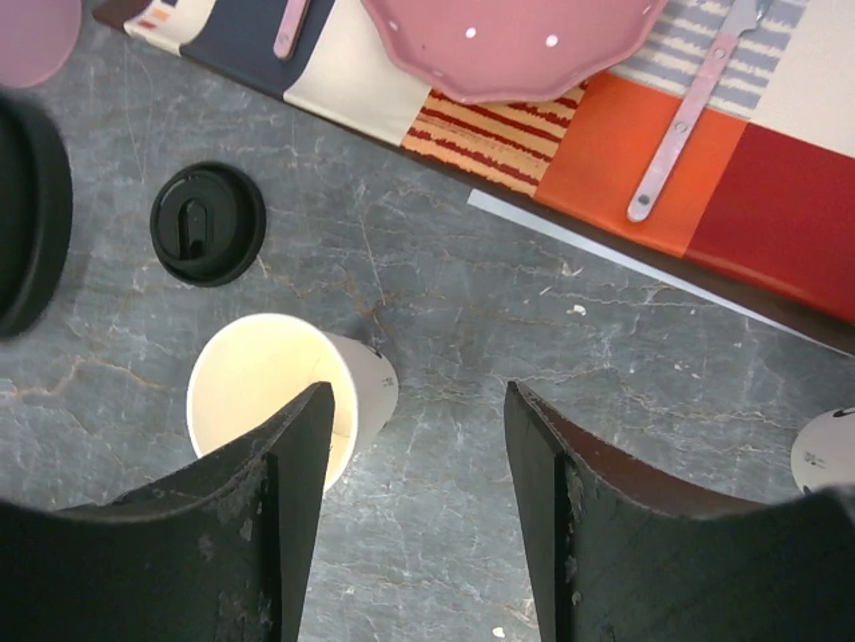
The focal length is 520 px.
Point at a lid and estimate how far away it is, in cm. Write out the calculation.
Pixel: (209, 220)
Edges: (208, 162), (208, 285)
Apparent size = 285 - 162 = 123 px
Physical size ≈ 8.7 cm
Distance = focal length * physical size / apparent size = 520 * 8.7 / 123 = 36.8 cm
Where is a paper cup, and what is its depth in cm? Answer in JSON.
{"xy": [262, 360], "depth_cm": 27.1}
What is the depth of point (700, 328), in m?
0.299
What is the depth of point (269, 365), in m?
0.275
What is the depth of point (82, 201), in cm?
40.6
